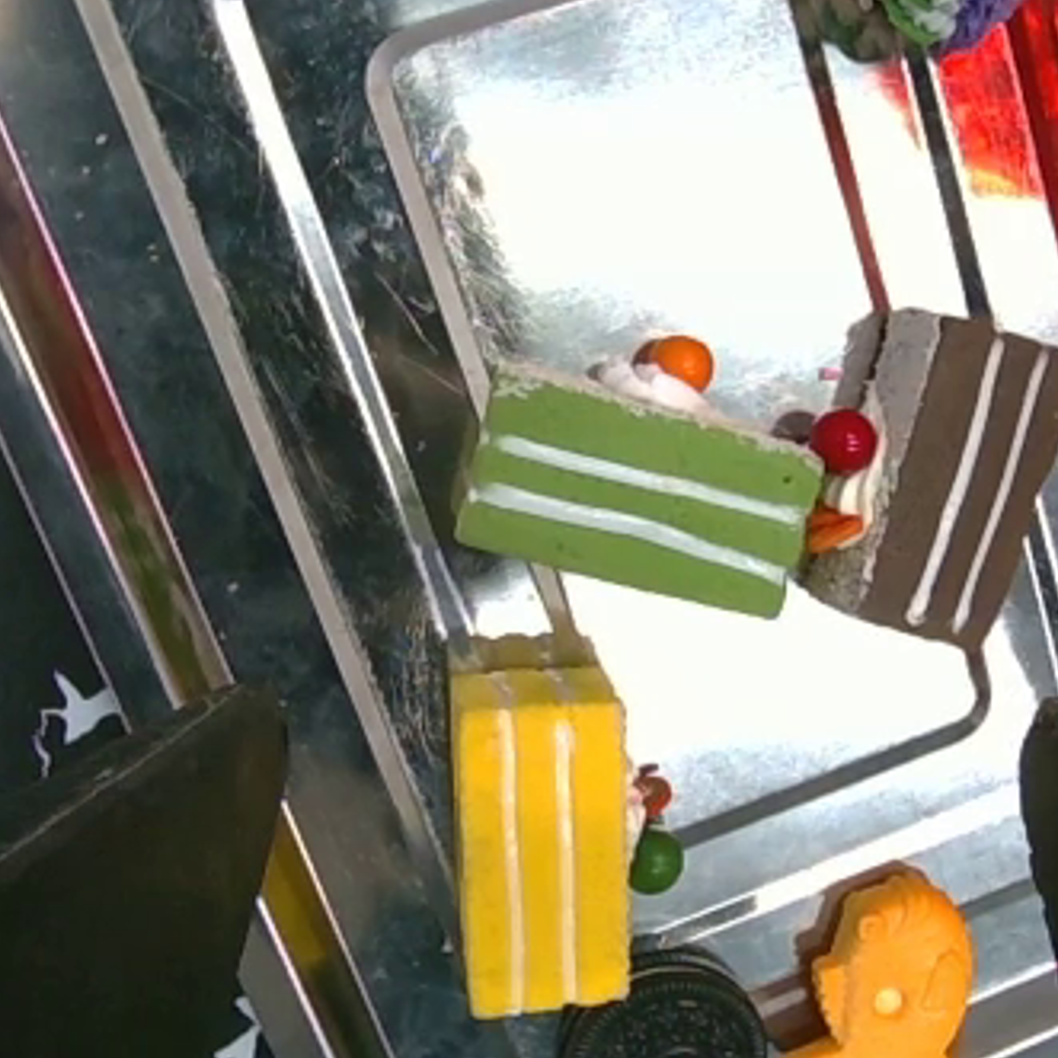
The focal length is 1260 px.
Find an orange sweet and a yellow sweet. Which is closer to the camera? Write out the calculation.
Orange sweet: pixel (893, 979), depth: about 28.0 cm
Yellow sweet: pixel (538, 723), depth: about 23.8 cm
Depths: 23.8 < 28.0
Closer: yellow sweet
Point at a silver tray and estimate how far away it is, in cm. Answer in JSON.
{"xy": [282, 100], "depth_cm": 23.6}
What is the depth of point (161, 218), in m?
0.236
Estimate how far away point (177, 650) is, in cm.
24.9
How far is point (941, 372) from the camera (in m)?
0.243
